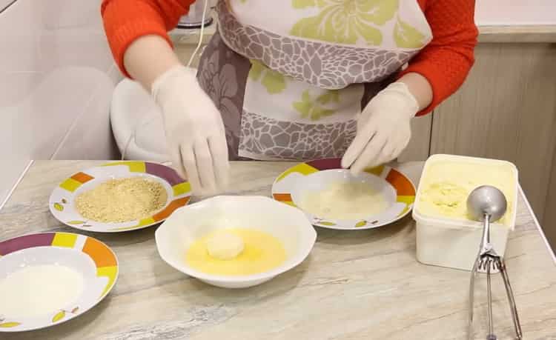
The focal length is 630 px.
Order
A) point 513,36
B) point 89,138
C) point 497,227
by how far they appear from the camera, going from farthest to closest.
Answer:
1. point 513,36
2. point 89,138
3. point 497,227

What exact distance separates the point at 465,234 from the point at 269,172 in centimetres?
37

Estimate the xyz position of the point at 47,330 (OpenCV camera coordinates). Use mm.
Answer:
(-268, 186, 732)

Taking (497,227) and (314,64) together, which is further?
(314,64)

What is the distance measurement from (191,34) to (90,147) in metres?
0.60

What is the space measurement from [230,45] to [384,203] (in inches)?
15.7

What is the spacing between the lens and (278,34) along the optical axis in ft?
3.36

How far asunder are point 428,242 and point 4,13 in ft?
2.33

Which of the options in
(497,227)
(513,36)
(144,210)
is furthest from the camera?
(513,36)

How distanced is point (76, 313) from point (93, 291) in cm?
5

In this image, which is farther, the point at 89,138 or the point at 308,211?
the point at 89,138

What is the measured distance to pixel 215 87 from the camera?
3.94ft

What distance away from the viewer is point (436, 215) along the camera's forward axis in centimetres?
81

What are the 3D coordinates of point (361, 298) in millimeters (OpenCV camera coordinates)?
(103, 159, 778)

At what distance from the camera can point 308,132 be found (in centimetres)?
115

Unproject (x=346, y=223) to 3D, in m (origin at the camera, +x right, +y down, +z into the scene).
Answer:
(0.10, 0.08, 0.89)

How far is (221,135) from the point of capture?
834 mm

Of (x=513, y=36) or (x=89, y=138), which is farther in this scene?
(x=513, y=36)

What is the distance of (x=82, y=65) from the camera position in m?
1.33

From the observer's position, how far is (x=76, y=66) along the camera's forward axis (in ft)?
4.24

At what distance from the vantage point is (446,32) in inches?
42.3

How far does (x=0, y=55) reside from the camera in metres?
0.95

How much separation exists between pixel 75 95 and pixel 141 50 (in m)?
0.44
